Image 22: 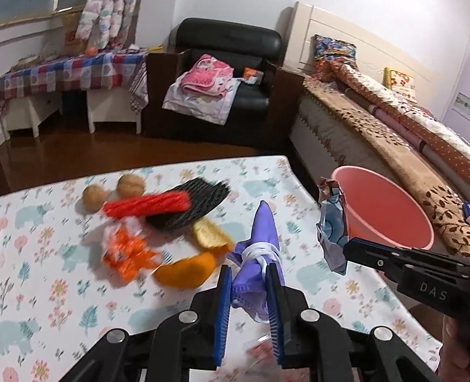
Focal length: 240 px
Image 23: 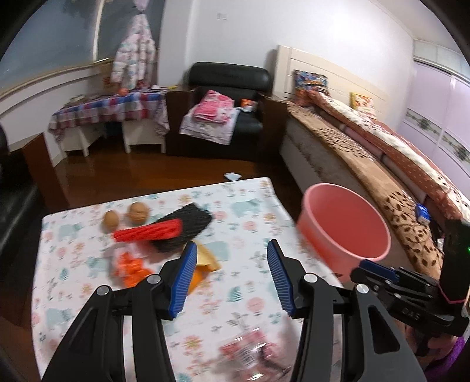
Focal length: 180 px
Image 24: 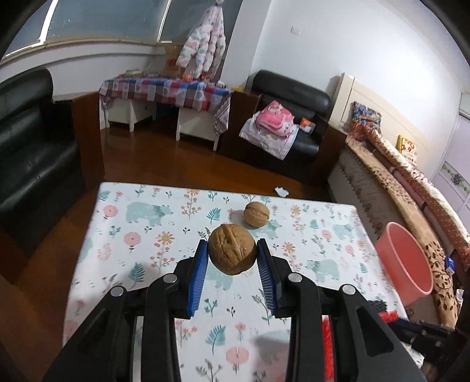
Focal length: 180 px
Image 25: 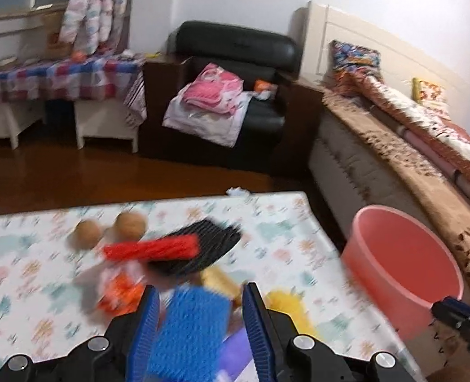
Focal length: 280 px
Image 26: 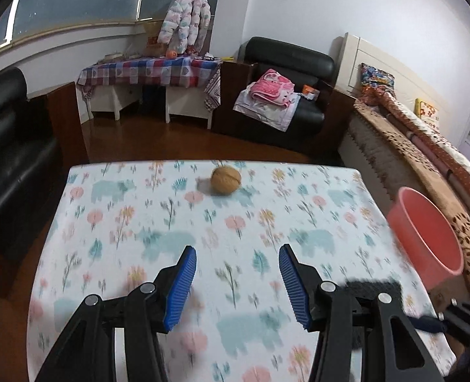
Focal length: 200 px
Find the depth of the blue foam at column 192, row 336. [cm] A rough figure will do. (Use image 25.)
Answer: 19 centimeters
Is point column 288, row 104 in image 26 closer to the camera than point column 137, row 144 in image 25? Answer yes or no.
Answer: yes
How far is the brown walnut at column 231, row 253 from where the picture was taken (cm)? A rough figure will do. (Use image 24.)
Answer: 11 centimeters
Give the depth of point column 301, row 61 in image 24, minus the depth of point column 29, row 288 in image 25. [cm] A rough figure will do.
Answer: 116 centimeters
